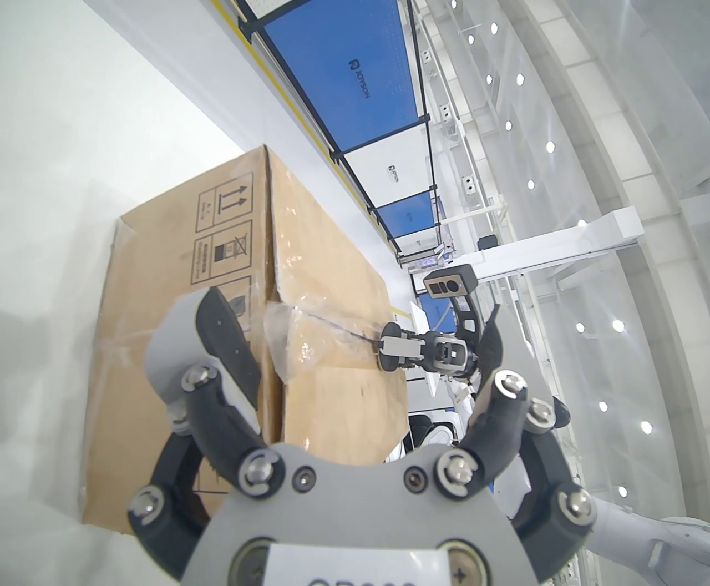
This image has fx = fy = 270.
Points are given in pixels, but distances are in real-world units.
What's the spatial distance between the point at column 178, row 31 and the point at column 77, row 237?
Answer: approx. 164.9 cm
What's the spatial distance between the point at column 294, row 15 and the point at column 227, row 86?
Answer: approx. 82.5 cm
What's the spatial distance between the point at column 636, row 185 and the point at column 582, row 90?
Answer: approx. 207.8 cm
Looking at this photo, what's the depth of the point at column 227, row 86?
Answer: approx. 143.4 cm
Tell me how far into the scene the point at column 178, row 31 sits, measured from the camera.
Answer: approx. 113.3 cm
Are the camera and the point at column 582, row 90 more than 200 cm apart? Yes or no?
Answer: yes
